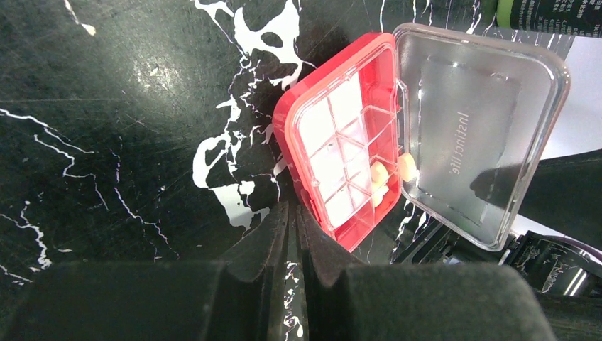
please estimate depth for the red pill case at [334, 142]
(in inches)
About 5.9 inches.

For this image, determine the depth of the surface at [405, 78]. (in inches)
About 6.1 inches.

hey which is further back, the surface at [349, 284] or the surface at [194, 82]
The surface at [194, 82].

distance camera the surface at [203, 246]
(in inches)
About 5.1 inches.

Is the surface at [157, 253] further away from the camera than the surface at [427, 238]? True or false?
False.

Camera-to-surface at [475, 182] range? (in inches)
About 6.0 inches.

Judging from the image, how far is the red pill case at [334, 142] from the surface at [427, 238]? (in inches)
About 9.6 inches.

